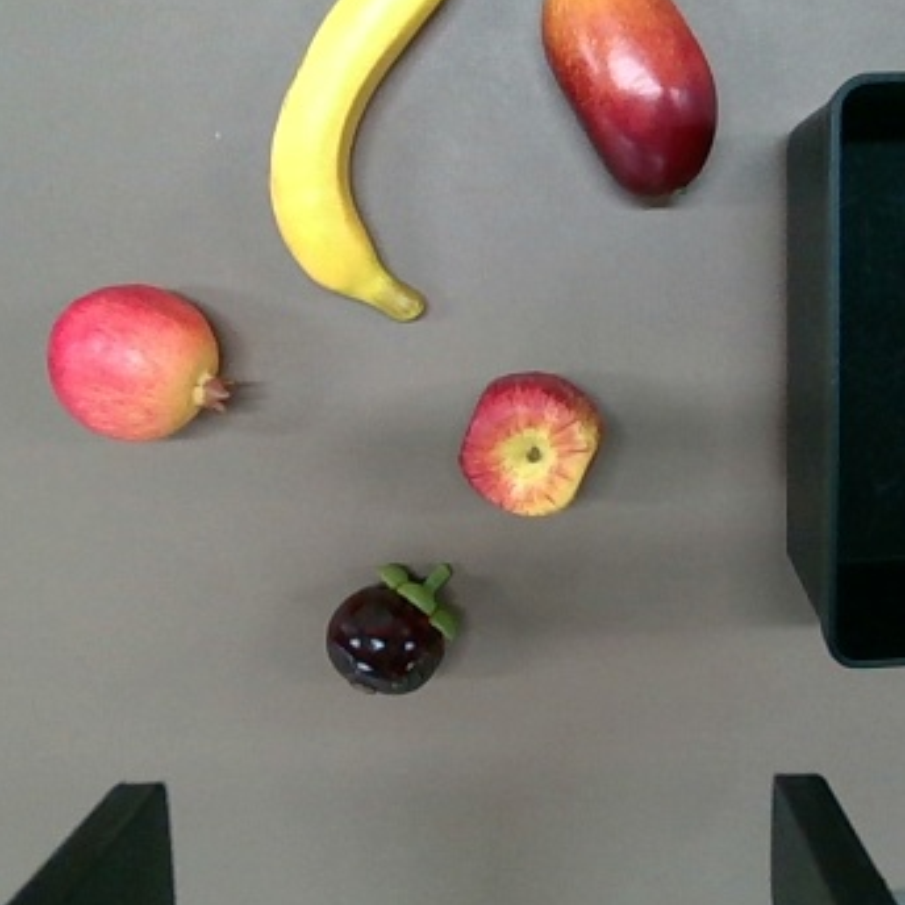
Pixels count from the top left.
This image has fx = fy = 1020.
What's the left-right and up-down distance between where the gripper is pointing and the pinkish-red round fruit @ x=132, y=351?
Left: 181 mm, up: 65 mm
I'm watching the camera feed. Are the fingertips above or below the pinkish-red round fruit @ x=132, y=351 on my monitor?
Below
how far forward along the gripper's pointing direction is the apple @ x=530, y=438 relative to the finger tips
320 mm
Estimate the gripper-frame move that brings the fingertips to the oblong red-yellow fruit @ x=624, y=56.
Right: 46 mm, up: 194 mm, forward: 300 mm
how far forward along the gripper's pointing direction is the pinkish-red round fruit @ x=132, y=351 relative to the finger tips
316 mm
